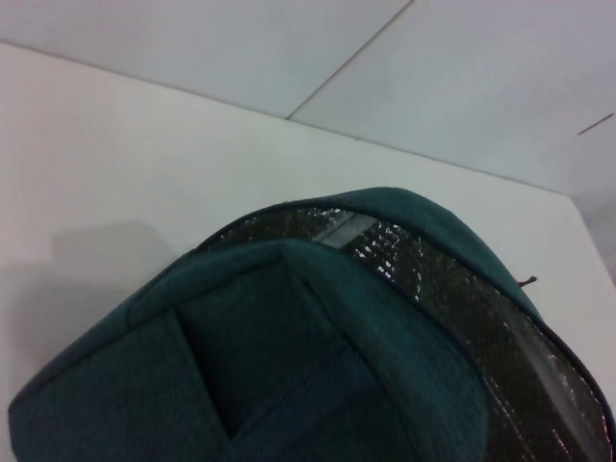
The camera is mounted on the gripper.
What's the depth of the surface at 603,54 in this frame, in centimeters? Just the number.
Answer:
55.1
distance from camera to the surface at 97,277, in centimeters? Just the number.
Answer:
33.2
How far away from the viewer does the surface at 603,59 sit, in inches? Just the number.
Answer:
22.0
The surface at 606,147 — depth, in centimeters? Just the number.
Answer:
76.1
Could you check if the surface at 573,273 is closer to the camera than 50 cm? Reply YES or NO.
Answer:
NO
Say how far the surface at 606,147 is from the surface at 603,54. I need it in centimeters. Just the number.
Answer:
24.4
